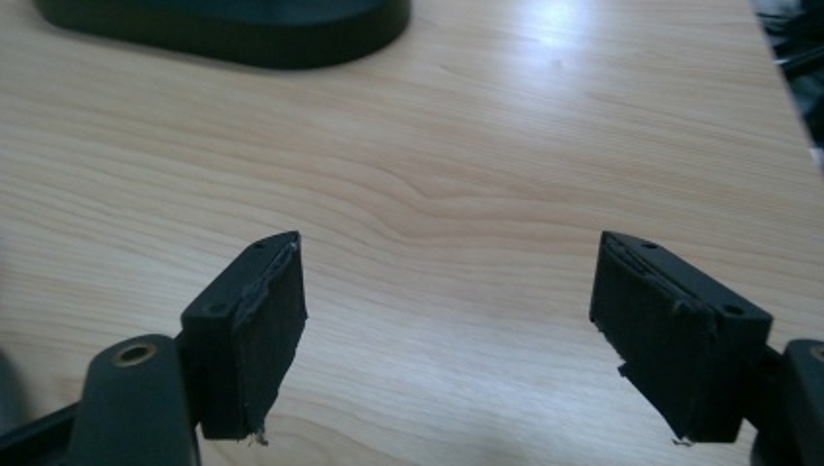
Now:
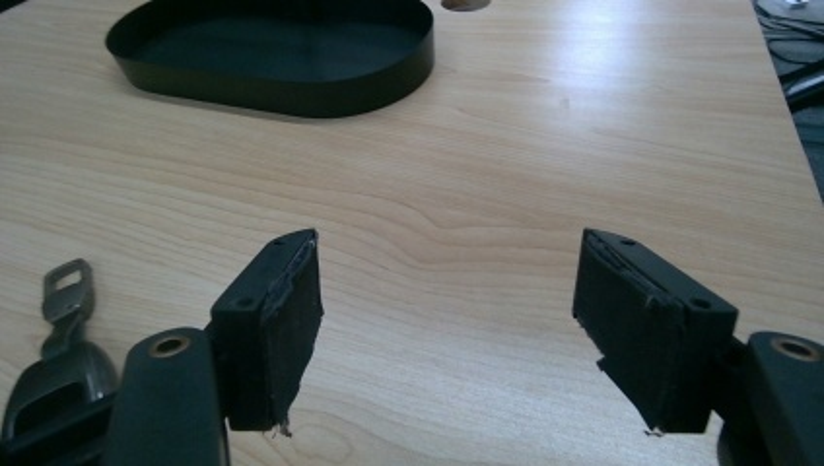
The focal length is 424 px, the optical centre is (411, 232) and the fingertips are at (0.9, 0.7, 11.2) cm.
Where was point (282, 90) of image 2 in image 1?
[236, 33]
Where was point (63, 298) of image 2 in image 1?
out of view
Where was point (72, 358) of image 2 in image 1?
out of view
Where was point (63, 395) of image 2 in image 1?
out of view
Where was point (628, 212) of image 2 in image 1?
[631, 183]
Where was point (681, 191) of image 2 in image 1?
[684, 162]
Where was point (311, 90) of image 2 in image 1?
[272, 34]
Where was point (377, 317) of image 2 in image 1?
[357, 301]
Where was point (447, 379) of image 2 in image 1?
[443, 373]
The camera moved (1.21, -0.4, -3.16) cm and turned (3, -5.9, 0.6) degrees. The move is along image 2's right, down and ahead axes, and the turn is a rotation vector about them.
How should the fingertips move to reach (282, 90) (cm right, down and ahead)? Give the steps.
Match in image 1: (236, 33)
Lens distortion: small
With the camera's turn undone = (236, 33) rotated by (-3, 5.9, -0.6) degrees = (287, 67)
Parallax in y = 67 - 90 = -23 px
Pixels from centre = 67 - 232 = -165 px
Depth = (focal length × move down - pixels from centre × move ahead) / parallax = (424 × (-0.4) - (-165) × (-3.16)) / (-23) = (-169.6 - 521.4) / (-23) = -691 / (-23) = 30.0 cm
Right of the camera = (x - centre x) × depth / focal length = (282 - 411) × 30.0 / 424 = -9.1 cm
Down from the camera = (y - centre y) × depth / focal length = (90 - 232) × 30.0 / 424 = -10.0 cm
From the fingertips = (right, down, depth) - fingertips = (-9.1, -10.0, 30.0) - (0.9, 0.7, 11.2) = (-10.0, -10.7, 18.8) cm
Is that point where the fingertips would close? no
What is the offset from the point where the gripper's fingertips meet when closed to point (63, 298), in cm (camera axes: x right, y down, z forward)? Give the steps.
Match in image 1: out of view, so can't triangulate
Estimated depth ≈ 21.1 cm
Right of the camera ≈ -17.5 cm
Down from the camera ≈ 3.3 cm
From the fingertips = (right, down, depth) - fingertips = (-17.5, 3.3, 21.1) - (0.9, 0.7, 11.2) = (-18.4, 2.6, 9.9) cm
Is that point where the fingertips would close? no
